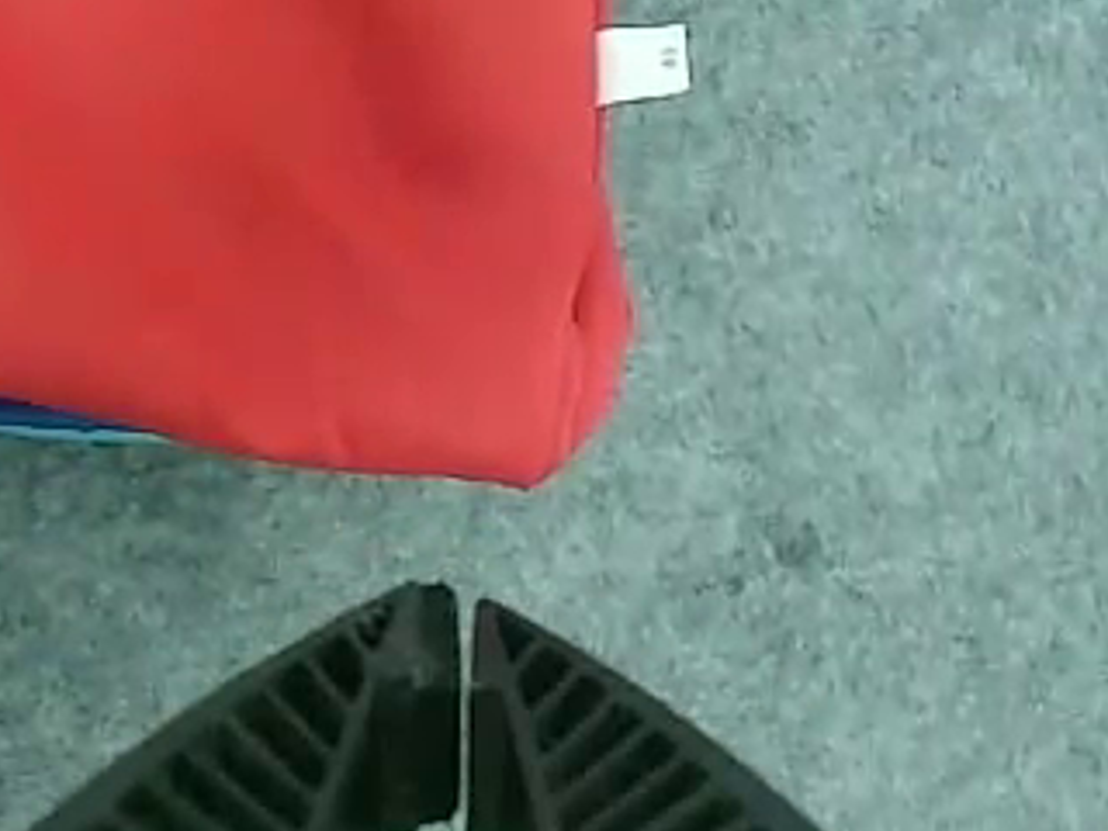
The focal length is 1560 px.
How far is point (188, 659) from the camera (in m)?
0.31
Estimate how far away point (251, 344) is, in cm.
25.5
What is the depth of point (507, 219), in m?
0.26
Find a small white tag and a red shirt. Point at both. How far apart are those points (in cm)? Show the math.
Small white tag: pixel (642, 57), depth ≈ 27.5 cm
Red shirt: pixel (157, 81), depth ≈ 25.3 cm
Offset in the image plane ≈ 8.0 cm
Depth offset = 27.5 - 25.3 = 2.2 cm
Total distance = √(offset in the image plane² + depth offset²) = √(8.0² + 2.2²) = 8.3 cm
